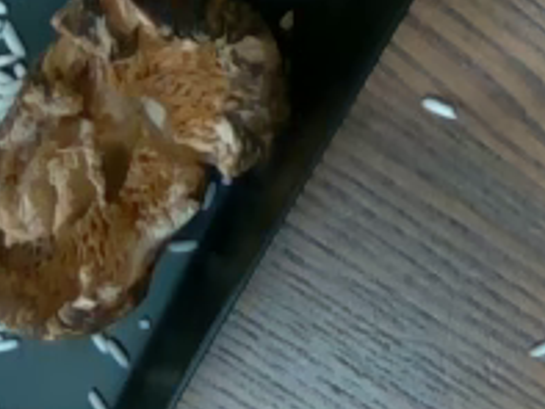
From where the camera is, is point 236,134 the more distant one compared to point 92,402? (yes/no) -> no
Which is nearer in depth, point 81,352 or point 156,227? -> point 156,227
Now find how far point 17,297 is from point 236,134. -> approx. 4.6cm
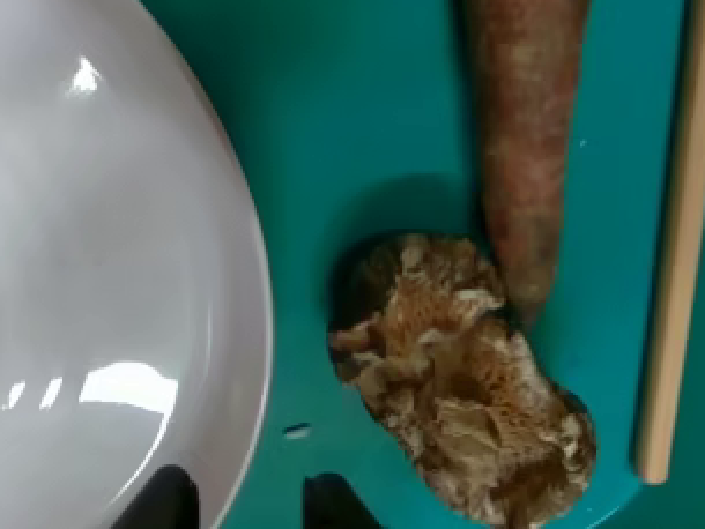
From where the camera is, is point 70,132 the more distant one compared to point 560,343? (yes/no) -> no
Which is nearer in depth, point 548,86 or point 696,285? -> point 548,86
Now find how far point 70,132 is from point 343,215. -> approx. 5.8cm
